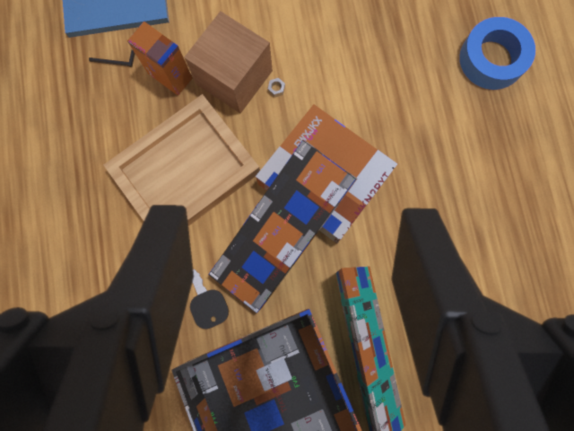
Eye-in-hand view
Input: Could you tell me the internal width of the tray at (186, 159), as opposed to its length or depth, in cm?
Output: About 5.9 cm
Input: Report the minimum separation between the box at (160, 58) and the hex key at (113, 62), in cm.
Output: About 1.5 cm
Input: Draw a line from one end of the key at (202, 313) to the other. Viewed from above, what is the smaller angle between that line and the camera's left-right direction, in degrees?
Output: About 66°
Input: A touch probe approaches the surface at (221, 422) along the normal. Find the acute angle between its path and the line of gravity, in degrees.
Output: About 0°
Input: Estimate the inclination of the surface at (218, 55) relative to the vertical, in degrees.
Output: About 90°
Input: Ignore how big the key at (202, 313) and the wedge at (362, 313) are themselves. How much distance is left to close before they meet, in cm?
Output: About 8.7 cm
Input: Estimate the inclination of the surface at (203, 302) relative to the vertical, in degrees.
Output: About 90°
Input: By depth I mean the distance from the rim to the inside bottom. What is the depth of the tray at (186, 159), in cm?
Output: About 0.8 cm
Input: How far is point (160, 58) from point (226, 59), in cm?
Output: About 4.8 cm
